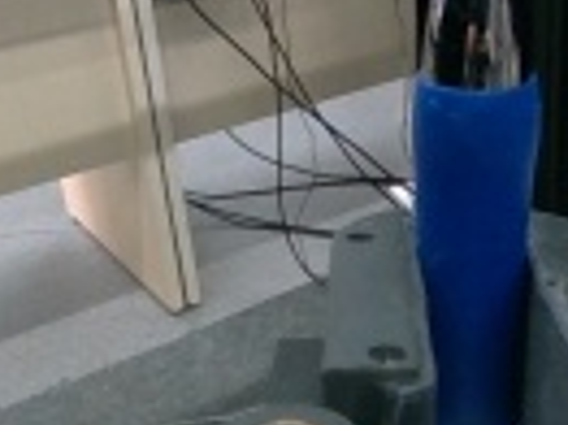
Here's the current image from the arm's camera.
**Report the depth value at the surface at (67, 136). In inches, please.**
Maybe 63.2 inches.

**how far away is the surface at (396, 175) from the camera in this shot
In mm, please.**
Estimated at 1947 millimeters.

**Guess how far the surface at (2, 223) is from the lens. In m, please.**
Around 2.306 meters.

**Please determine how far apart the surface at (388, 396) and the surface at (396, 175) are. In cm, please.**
Estimated: 188.8 centimeters.

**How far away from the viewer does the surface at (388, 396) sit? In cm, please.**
7.5 centimeters from the camera.

